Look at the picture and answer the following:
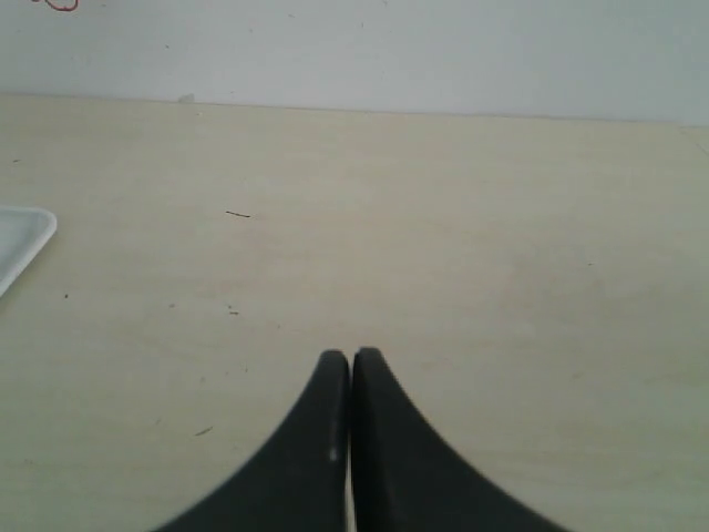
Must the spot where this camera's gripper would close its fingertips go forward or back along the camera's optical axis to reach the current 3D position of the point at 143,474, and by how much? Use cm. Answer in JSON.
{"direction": "forward", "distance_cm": 16.4}

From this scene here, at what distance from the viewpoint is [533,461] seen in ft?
0.977

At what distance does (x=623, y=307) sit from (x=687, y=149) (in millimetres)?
327

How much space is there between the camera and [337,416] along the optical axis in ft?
0.289

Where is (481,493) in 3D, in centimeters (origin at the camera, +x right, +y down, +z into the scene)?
(1.6, 3.1, 6.8)

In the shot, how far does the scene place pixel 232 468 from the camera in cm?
28.8

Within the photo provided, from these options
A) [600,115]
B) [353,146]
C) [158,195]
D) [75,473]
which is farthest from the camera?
[600,115]

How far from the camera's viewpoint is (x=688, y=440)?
312 millimetres

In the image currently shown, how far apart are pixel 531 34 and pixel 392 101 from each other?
0.171m

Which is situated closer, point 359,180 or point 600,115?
point 359,180

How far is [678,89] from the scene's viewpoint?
2.146ft

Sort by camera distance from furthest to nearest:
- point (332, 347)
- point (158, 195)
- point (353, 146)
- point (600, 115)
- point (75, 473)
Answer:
point (600, 115), point (353, 146), point (158, 195), point (332, 347), point (75, 473)

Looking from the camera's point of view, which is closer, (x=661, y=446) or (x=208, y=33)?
(x=661, y=446)

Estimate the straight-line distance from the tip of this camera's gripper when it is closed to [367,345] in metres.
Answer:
0.244

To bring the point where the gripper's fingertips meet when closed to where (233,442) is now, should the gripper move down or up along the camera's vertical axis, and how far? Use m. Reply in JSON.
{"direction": "down", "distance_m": 0.077}

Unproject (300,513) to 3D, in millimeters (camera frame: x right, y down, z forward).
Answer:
(-6, 30, 62)

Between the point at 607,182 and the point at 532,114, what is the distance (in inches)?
6.36

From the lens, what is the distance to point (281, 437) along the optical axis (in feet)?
0.266

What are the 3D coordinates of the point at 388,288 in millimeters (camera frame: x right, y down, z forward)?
(26, 34, 408)

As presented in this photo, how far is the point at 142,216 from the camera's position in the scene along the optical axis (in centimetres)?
47.3

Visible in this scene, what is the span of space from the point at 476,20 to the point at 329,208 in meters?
0.293

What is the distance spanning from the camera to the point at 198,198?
19.65 inches

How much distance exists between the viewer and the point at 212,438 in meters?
0.302

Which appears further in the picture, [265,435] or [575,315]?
[575,315]

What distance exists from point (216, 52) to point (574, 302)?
47.9 centimetres

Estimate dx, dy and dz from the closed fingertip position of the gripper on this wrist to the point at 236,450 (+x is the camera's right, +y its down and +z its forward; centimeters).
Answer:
(-6.2, 8.0, 17.6)

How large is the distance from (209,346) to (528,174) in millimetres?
368
